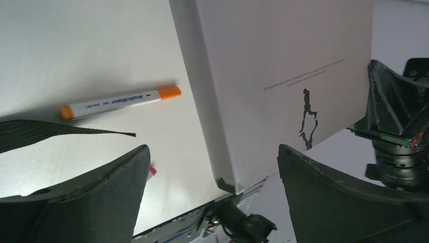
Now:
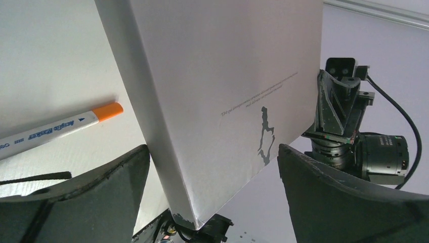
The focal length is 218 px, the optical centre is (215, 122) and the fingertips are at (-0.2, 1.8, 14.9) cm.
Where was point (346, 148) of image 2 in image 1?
[419, 158]
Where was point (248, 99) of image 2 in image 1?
[289, 79]
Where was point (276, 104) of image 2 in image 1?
[320, 88]
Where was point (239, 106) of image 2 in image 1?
[280, 84]
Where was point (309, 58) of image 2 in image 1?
[357, 47]
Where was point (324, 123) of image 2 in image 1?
[378, 120]
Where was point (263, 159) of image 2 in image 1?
[305, 142]
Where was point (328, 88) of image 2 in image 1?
[382, 80]
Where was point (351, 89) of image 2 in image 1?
[425, 89]
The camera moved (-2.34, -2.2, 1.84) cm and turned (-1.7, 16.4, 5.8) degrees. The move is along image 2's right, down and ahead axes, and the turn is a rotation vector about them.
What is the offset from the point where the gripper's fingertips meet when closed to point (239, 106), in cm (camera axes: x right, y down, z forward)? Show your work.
In image 1: (280, 84)
Lens distortion: small
Corrected for the turn = (280, 84) rotated by (1.7, -16.4, -5.8) degrees = (212, 76)
Shift in y = 76 - 106 = -30 px
Pixels from centre = 76 - 122 = -46 px
Depth = (focal length · move down - pixels from centre · move ahead) / shift = (218 · (-2.2) - (-46) · 1.84) / (-30) = (-479.6 - (-84.64)) / (-30) = -394.96 / (-30) = 13.2 cm
Right of the camera = (x - centre x) · depth / focal length = (239 - 215) · 13.2 / 218 = 1.5 cm
Down from the camera = (y - centre y) · depth / focal length = (106 - 122) · 13.2 / 218 = -1.0 cm
From the fingertips = (right, down, depth) - fingertips = (1.5, -1.0, 13.2) - (-0.2, 1.8, 14.9) = (1.7, -2.8, -1.7) cm
Is that point where the fingertips would close? no
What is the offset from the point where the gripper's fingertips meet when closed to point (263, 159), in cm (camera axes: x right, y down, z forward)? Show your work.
In image 1: (305, 142)
Lens distortion: small
Corrected for the turn = (305, 142) rotated by (1.7, -16.4, -5.8) degrees = (239, 129)
Shift in y = 129 - 159 = -30 px
Pixels from centre = 129 - 122 = 7 px
Depth = (focal length · move down - pixels from centre · move ahead) / shift = (218 · (-2.2) - 7 · 1.84) / (-30) = (-479.6 - 12.88) / (-30) = -492.48 / (-30) = 16.4 cm
Right of the camera = (x - centre x) · depth / focal length = (263 - 215) · 16.4 / 218 = 3.6 cm
Down from the camera = (y - centre y) · depth / focal length = (159 - 122) · 16.4 / 218 = 2.8 cm
From the fingertips = (right, down, depth) - fingertips = (3.6, 2.8, 16.4) - (-0.2, 1.8, 14.9) = (3.8, 1.0, 1.5) cm
Is that point where the fingertips would close? maybe
